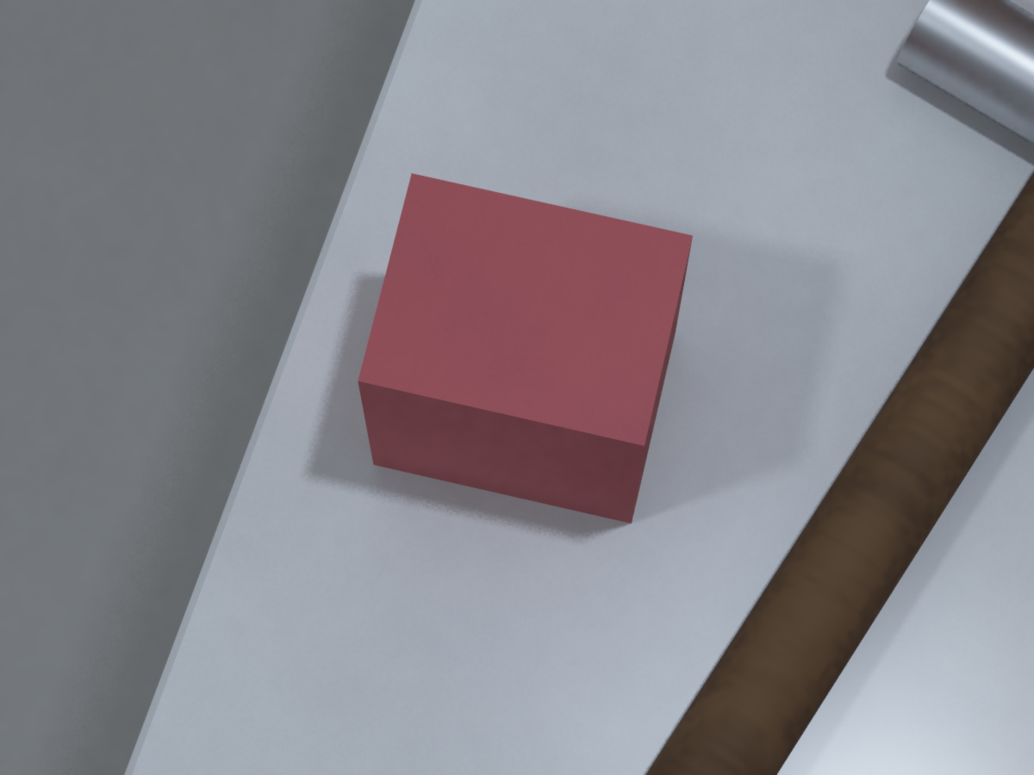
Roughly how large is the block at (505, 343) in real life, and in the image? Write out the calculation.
Physical size ≈ 6.4 cm
Endpoints: (375, 314), (664, 380)
Size in the image = √((664 − 375)² + (380 − 314)²) = 296 px
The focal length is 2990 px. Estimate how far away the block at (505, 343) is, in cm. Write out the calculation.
Distance from the camera = focal length × physical size / size in the image = 2990 × 6.4 / 296 = 64.6 cm
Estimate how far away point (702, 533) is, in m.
0.708
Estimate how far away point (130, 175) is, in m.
1.581
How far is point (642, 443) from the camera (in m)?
0.638
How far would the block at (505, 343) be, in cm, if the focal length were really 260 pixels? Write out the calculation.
Distance from the camera = focal length × physical size / size in the image = 260 × 6.4 / 296 = 5.6 cm
